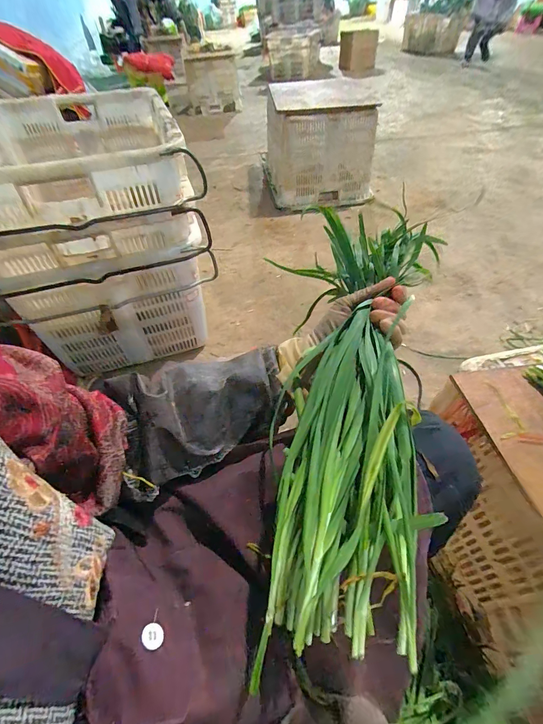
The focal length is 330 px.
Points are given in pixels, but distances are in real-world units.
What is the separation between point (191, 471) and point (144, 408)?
3.09 inches

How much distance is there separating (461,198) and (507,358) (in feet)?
4.67

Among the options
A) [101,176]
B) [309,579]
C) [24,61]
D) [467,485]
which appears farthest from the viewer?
[24,61]

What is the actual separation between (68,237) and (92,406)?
0.49 metres

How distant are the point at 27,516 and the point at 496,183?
2.12 metres

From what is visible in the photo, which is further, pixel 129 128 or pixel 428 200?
pixel 428 200

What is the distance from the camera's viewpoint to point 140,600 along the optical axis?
0.785 feet

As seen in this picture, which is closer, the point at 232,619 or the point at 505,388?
the point at 232,619

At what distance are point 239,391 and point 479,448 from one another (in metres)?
0.34

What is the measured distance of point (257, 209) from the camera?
1.54m

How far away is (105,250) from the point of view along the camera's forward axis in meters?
0.66

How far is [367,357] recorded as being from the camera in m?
0.30

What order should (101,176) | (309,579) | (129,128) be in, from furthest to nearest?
(129,128) > (101,176) > (309,579)

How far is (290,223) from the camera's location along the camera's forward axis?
4.870 ft

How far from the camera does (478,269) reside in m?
1.19

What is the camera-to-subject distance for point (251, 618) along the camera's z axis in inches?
10.49

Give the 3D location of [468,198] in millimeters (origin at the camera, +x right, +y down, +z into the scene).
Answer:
(921, -768, 1550)

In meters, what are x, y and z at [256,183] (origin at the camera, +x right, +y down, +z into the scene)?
(-0.075, -0.886, 1.624)

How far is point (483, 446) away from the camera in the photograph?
442mm

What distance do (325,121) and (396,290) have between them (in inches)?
54.46

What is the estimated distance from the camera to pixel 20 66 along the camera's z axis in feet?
5.49

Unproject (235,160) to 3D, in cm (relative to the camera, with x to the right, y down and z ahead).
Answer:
(-20.4, -112.2, 182.6)
